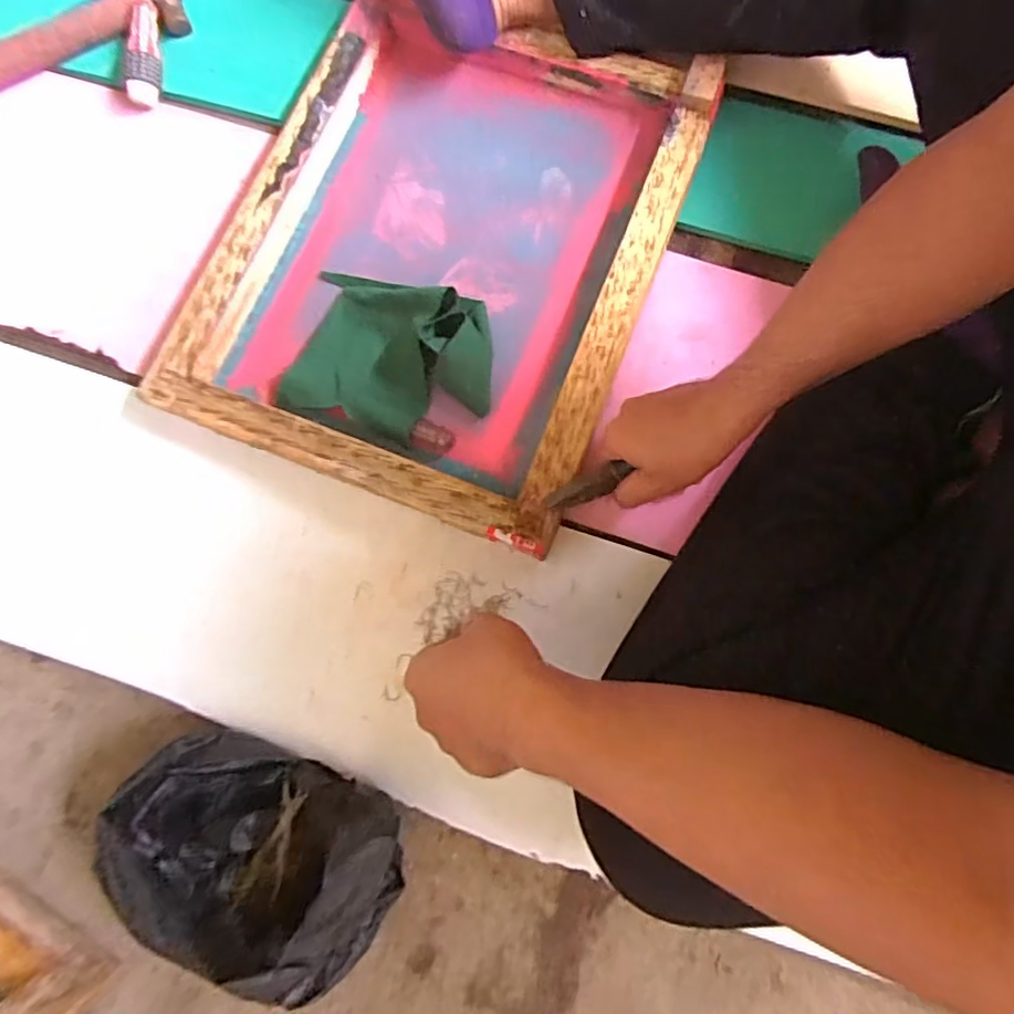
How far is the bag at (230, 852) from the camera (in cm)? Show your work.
Edge pixels: (112, 797), (379, 931)
Physical size ≈ 20.8 cm
Size in the image = √((379 − 112)² + (931 − 797)²) = 299 px
Focal length ≈ 660 px
Depth = focal length × physical size ÷ size in the image = 660 × 20.8 ÷ 299 = 45.9 cm
